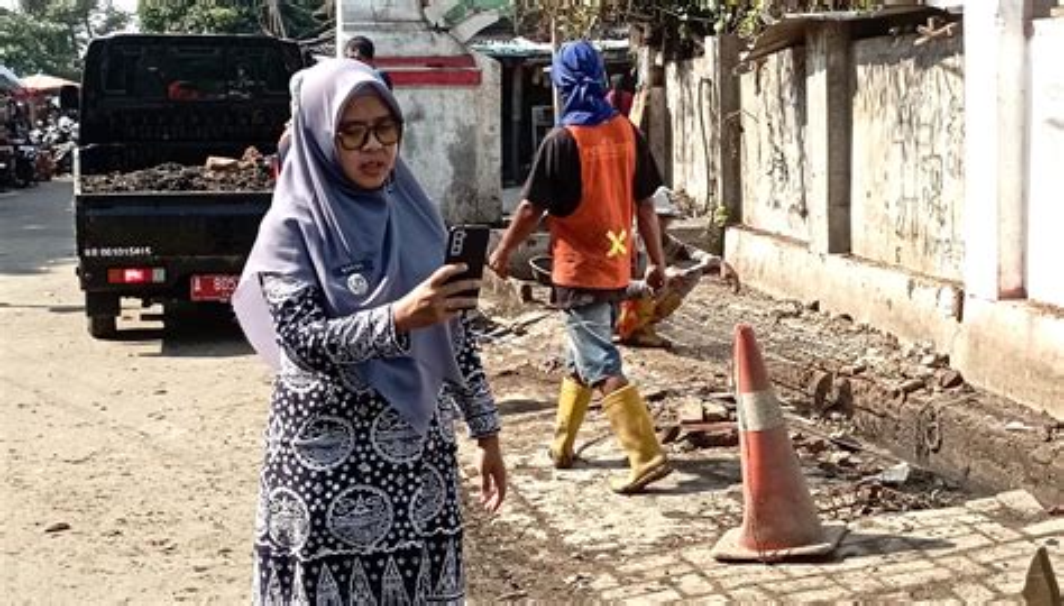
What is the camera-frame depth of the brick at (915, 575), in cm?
498.8
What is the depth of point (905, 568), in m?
5.09
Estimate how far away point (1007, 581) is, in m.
4.93
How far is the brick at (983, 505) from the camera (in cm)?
579.7
